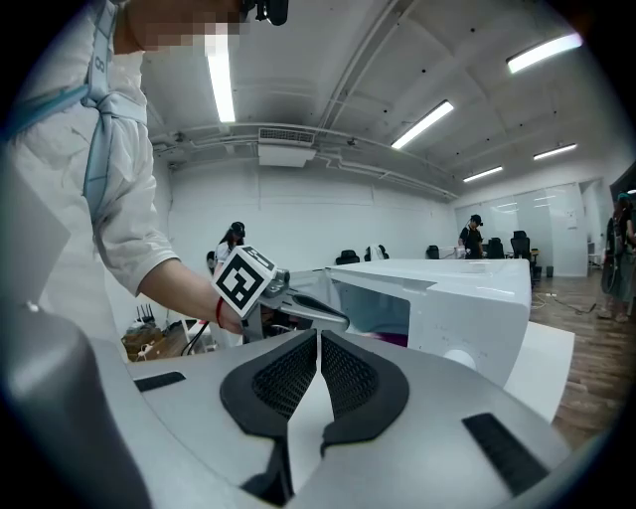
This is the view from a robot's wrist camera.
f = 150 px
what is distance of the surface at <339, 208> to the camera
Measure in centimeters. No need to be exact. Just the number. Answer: 301
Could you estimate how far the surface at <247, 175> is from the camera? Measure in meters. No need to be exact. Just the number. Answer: 2.52
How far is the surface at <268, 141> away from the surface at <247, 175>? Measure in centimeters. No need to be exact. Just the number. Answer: 85
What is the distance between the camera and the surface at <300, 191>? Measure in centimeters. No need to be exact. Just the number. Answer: 280
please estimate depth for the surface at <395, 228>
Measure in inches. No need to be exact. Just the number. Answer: 133
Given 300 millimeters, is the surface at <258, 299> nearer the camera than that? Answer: yep
